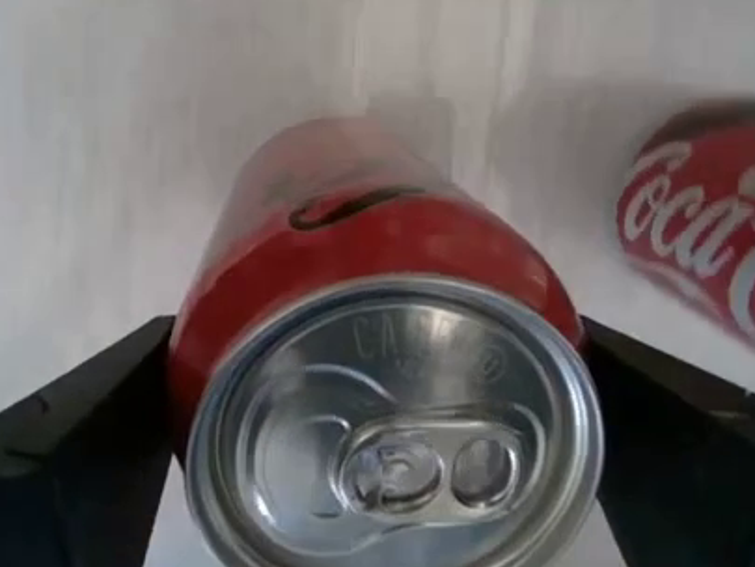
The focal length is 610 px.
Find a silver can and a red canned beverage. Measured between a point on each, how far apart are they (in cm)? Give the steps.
Silver can: at (392, 469), depth ≈ 8.0 cm
Red canned beverage: at (384, 401), depth ≈ 7.8 cm
Offset across the image ≈ 1.0 cm
Depth offset = 8.0 − 7.8 = 0.2 cm
Distance = √(offset across the image² + depth offset²) = √(1.0² + 0.2²) = 1.0 cm
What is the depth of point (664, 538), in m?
0.083
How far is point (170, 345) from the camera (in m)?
0.088
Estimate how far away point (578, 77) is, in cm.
18.4
